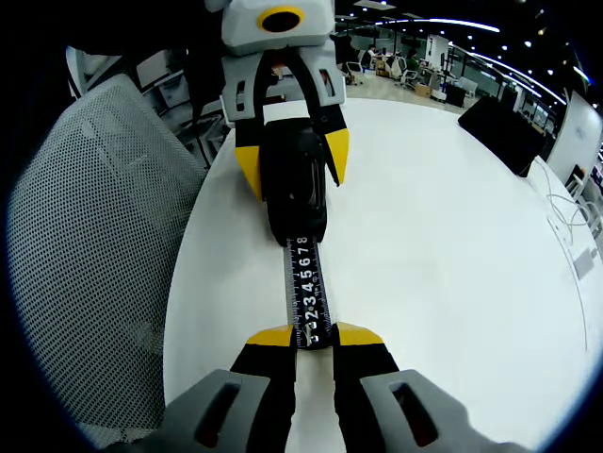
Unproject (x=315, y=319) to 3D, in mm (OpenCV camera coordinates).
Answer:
(4, 56, 120)

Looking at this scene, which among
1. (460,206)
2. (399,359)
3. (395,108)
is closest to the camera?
(399,359)

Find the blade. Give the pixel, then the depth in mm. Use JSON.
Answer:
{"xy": [303, 282], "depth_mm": 135}

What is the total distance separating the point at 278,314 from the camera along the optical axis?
13.2cm

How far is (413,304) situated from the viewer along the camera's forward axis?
0.129 m

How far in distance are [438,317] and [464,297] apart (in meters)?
0.035

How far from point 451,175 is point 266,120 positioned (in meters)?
0.340

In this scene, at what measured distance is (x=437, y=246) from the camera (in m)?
0.156

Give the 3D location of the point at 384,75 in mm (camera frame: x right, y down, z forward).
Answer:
(1962, -4073, 3756)

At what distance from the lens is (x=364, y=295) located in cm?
13.7

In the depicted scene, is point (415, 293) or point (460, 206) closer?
point (415, 293)

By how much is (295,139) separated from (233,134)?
25.8cm

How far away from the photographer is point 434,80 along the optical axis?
2.803 metres

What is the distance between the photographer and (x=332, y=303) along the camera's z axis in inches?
5.32

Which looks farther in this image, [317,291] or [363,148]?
[363,148]

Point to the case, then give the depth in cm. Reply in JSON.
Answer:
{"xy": [297, 180], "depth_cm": 12.8}

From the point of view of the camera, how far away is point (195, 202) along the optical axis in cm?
20.8

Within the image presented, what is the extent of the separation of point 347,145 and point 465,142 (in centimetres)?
34.6

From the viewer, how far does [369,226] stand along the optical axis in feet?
0.570
